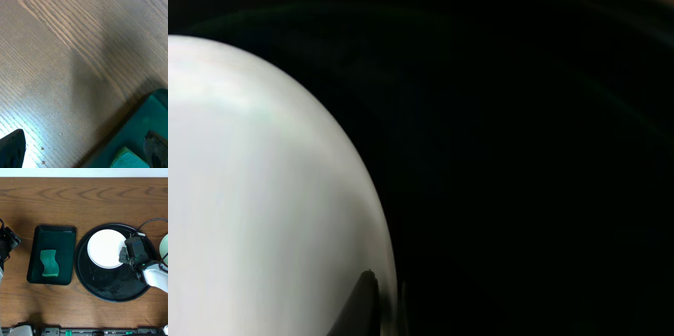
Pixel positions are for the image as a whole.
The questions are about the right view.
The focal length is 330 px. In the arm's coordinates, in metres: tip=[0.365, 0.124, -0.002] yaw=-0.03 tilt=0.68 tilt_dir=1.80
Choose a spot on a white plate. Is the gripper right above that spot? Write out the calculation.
White plate: pixel (212, 200)
Spot straight below the gripper: (383, 297)
Gap right in the picture ≈ -0.064 m
Gap up in the picture ≈ 0.030 m
Picture right, in the arm's axes = (cos(yaw), sin(yaw)) = (cos(-0.03), sin(-0.03)) = (1.000, -0.030)
Picture up, in the arm's axes = (-sin(yaw), cos(yaw)) = (0.030, 1.000)
Move = gap right × picture right + gap up × picture up = -0.064 × (1.000, -0.030) + 0.030 × (0.030, 1.000) = (-0.063, 0.032) m
New position = tip + move = (0.365, 0.124) + (-0.063, 0.032) = (0.302, 0.156) m
Length of the move = √((-0.063)² + 0.032²) = 0.071 m
Lined up (within 0.02 m)? 0.071 ≥ 0.02, so no
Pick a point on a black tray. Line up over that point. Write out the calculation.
Black tray: pixel (549, 200)
Spot straight below the gripper: (383, 297)
Gap right in the picture ≈ 0.049 m
Gap up in the picture ≈ 0.028 m
Picture right, in the arm's axes = (cos(yaw), sin(yaw)) = (cos(-0.03), sin(-0.03)) = (1.000, -0.030)
Picture up, in the arm's axes = (-sin(yaw), cos(yaw)) = (0.030, 1.000)
Move = gap right × picture right + gap up × picture up = 0.049 × (1.000, -0.030) + 0.028 × (0.030, 1.000) = (0.050, 0.027) m
New position = tip + move = (0.365, 0.124) + (0.050, 0.027) = (0.415, 0.151) m
Length of the move = √(0.050² + 0.027²) = 0.057 m
Lined up before moving (within 0.02 m)? 0.057 ≥ 0.02, so no
